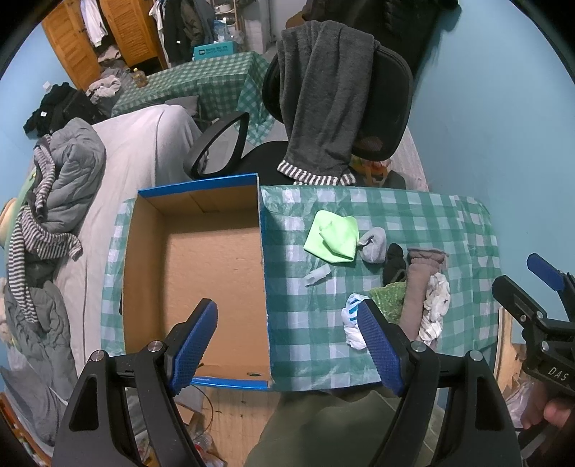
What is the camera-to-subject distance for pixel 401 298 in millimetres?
337

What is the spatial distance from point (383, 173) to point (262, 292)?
0.812 metres

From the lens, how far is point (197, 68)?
1.153 meters

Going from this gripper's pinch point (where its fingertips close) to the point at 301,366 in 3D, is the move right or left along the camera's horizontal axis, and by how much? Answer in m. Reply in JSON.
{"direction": "right", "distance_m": 0.026}

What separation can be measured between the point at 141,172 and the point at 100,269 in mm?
439

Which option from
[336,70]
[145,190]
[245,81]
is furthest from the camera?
[245,81]

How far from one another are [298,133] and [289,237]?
42.6 cm

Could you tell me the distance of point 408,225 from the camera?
408 millimetres

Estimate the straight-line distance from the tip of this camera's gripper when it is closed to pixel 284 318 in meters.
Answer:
0.246

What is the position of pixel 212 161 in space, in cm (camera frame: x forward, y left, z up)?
(129.1, 47.4, 51.5)

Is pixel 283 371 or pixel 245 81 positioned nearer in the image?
pixel 283 371

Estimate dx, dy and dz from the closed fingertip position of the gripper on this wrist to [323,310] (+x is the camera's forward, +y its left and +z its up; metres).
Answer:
(0.231, -0.065, -0.082)

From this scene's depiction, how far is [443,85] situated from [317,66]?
1.729 feet

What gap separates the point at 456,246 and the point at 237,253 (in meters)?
0.474

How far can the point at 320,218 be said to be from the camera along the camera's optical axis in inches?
16.10

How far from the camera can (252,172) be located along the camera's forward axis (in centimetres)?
70.3

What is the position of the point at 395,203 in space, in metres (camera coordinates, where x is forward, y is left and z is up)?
(0.422, -0.231, 0.081)

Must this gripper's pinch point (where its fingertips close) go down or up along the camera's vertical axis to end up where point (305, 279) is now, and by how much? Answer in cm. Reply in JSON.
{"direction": "down", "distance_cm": 3.0}

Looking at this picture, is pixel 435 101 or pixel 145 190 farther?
pixel 435 101

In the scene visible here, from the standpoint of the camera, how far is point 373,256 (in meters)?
0.348

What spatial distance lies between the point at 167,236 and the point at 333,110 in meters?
0.542

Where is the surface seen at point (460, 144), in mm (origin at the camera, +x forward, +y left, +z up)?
(508, -584, 328)

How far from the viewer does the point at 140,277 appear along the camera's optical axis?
1.035 ft

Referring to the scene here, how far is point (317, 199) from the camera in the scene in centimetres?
42.3

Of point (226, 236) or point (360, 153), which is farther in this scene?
point (360, 153)

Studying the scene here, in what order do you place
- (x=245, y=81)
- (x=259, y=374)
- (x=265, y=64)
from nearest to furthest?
(x=259, y=374), (x=245, y=81), (x=265, y=64)

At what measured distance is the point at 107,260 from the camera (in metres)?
0.382
